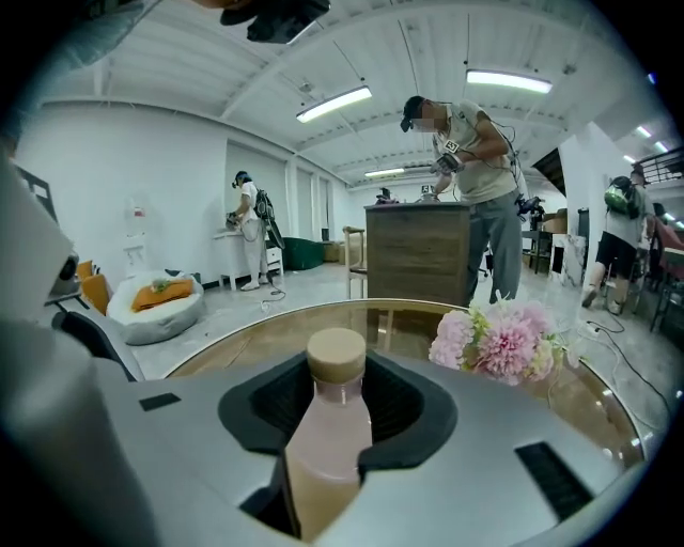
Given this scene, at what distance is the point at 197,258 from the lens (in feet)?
6.24

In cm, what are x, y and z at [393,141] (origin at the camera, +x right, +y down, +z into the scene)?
(124.5, -295.4, 303.0)

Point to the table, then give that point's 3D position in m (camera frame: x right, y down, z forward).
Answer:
[257, 335], at (-0.158, 0.128, 0.276)

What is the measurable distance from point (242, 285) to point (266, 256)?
565mm

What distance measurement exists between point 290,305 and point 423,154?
15.166 ft

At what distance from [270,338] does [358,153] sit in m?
4.67

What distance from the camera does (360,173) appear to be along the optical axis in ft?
14.82

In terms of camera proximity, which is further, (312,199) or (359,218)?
(359,218)

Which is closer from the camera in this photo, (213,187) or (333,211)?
(213,187)

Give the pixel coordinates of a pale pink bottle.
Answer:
[329, 434]

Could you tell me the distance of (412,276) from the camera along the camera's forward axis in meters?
0.70

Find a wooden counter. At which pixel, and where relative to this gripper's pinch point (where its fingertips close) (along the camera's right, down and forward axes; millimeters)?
[417,252], offset (353, -129, 569)

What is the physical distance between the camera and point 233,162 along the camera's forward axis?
2.29 meters

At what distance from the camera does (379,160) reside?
3.88m

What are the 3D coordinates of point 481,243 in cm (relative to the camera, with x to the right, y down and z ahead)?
(89.5, -16.8, 81.7)

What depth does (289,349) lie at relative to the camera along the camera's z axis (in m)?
0.28

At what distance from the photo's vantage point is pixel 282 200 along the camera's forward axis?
3.42 m

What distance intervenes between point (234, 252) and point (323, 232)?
296.0cm

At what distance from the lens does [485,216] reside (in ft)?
2.37
